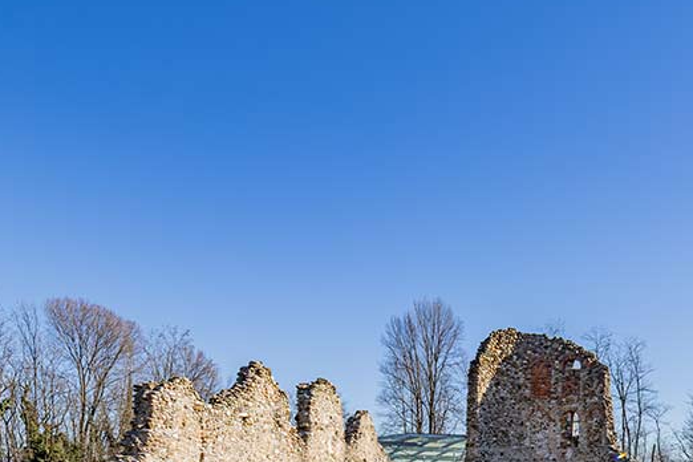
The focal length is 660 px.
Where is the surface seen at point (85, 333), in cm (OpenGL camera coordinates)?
(-1581, -680, -4385)

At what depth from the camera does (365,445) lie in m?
30.9

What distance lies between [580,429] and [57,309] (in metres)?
32.6

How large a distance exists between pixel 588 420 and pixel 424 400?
22.5 m

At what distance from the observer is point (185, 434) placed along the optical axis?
1849 cm

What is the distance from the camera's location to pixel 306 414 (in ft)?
83.1

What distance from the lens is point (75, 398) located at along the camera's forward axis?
138 feet

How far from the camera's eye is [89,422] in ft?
136

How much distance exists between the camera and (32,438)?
1282 inches

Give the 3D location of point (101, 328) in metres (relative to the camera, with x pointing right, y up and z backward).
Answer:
(-14.97, -6.53, -44.17)

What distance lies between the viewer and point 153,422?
1735 centimetres

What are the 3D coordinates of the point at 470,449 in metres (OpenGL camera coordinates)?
(5.67, -10.02, -28.63)

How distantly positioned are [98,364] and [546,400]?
28.5 m

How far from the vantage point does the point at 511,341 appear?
3018 centimetres

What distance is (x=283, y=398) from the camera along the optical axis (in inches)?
936
